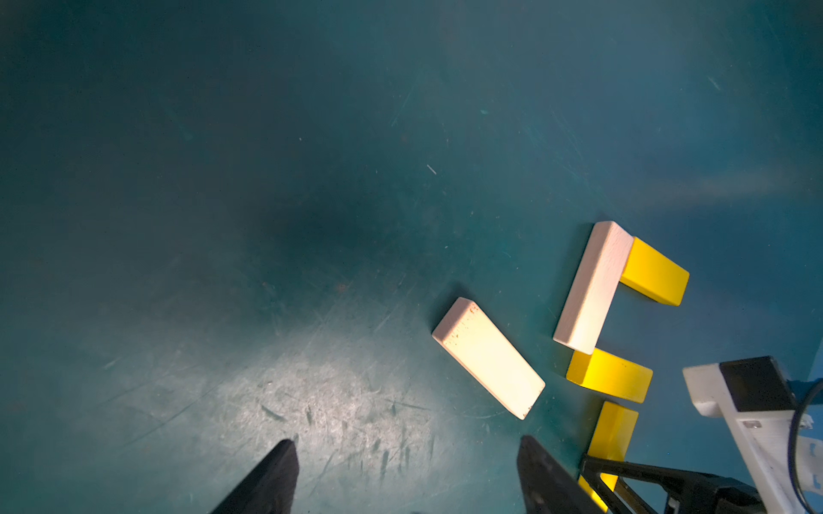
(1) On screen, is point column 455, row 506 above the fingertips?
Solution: No.
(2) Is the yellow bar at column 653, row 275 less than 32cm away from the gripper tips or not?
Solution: Yes.
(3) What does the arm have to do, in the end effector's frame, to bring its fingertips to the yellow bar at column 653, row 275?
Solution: Right: 19.1cm, down: 2.3cm and forward: 13.3cm.
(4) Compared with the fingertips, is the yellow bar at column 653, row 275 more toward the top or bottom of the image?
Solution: Top.
